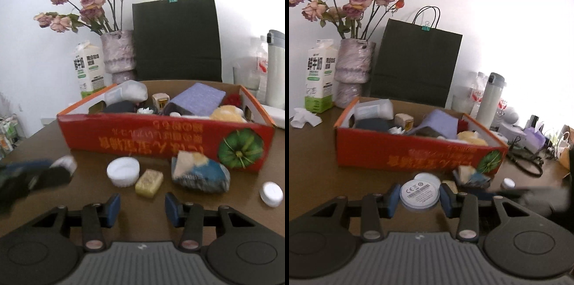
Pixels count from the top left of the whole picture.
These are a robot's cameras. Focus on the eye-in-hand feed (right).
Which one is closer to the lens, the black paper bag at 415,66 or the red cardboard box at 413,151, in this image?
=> The red cardboard box
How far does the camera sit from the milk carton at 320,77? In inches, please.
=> 14.3 inches
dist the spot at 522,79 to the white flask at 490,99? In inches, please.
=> 12.4 inches
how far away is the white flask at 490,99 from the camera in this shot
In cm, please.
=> 53.6 centimeters
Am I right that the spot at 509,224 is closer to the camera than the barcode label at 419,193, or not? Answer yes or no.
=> Yes
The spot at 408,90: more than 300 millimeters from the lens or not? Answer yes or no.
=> Yes
